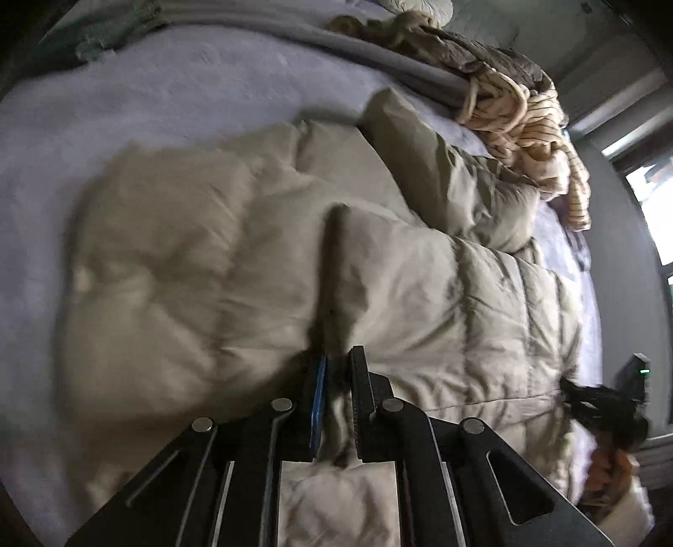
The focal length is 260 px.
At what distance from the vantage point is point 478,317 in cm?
16.8

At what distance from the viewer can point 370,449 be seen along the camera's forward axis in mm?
66

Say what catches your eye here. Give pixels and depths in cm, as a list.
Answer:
- puffy beige coat (261, 235): 11.9 cm

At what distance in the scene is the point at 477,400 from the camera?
150mm

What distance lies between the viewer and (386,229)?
15.4cm

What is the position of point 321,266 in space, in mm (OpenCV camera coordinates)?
(-7, -10, 131)

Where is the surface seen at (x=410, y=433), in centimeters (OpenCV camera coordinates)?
(2.1, 4.1, 6.3)

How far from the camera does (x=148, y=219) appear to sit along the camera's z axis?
10.1 centimetres

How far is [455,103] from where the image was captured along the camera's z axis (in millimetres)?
385

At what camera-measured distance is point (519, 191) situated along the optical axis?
0.226 m

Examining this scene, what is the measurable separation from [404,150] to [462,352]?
0.504ft

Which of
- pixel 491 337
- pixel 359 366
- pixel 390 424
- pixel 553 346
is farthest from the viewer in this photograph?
pixel 553 346

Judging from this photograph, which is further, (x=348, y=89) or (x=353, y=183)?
(x=348, y=89)

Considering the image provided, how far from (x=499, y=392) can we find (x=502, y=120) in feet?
1.489

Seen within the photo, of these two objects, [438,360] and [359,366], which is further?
[438,360]

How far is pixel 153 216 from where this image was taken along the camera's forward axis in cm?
10.2

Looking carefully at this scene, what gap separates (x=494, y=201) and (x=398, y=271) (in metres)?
0.162
